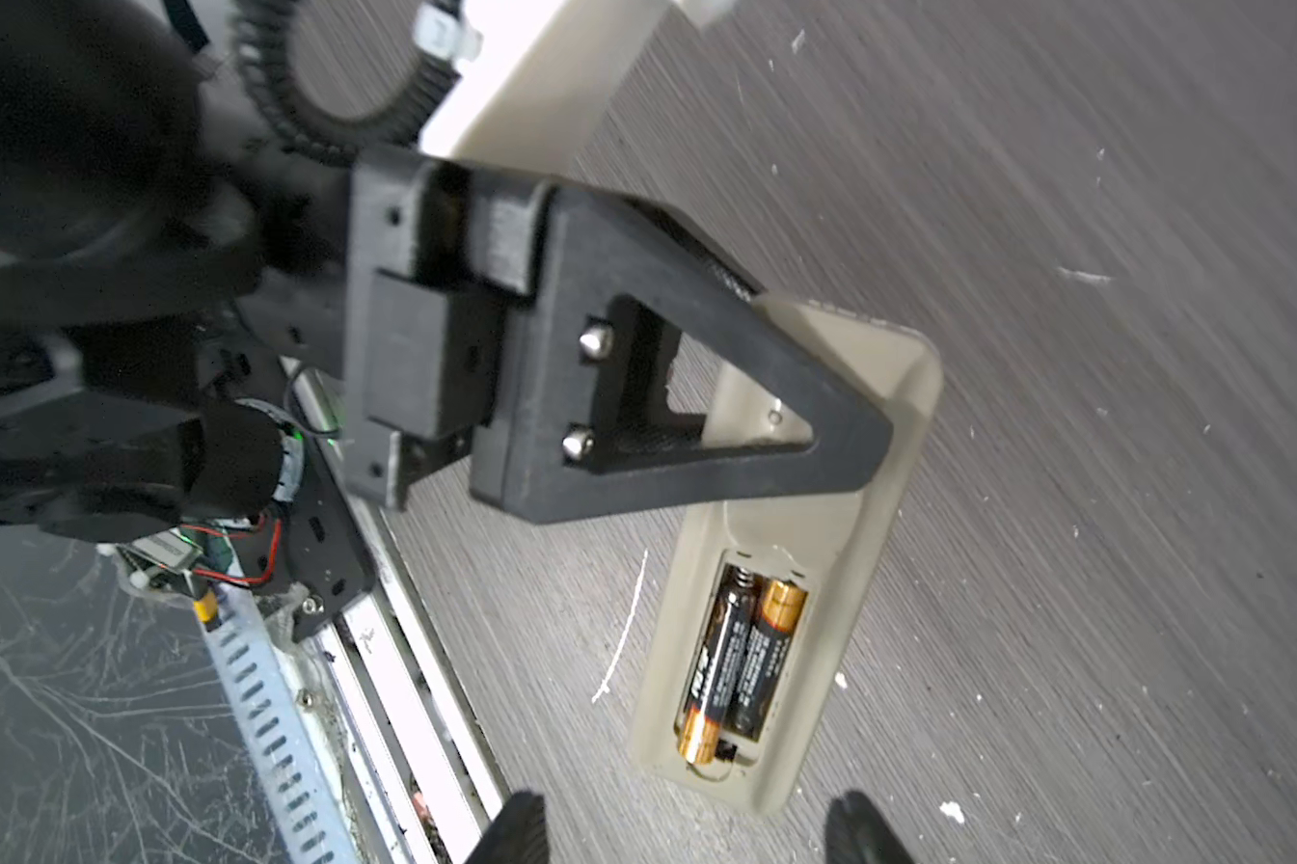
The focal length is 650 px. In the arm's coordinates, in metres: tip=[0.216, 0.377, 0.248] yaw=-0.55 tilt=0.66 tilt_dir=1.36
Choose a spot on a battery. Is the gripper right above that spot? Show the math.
Battery: at (773, 625)
Spot straight below the gripper: (755, 710)
Offset right in the picture ≈ 0.006 m
Offset up in the picture ≈ 0.021 m
Picture right, in the arm's axes = (cos(yaw), sin(yaw)) = (cos(-0.55), sin(-0.55)) = (0.853, -0.523)
Picture up, in the arm's axes = (-sin(yaw), cos(yaw)) = (0.523, 0.853)
Move = offset right × picture right + offset up × picture up = 0.006 × (0.853, -0.523) + 0.021 × (0.523, 0.853) = (0.016, 0.015) m
Goal = tip + move = (0.216, 0.377) + (0.016, 0.015) = (0.232, 0.392) m
Length of the move = √(0.016² + 0.015²) = 0.022 m
Lined up (within 0.02 m)? 0.022 ≥ 0.02, so no
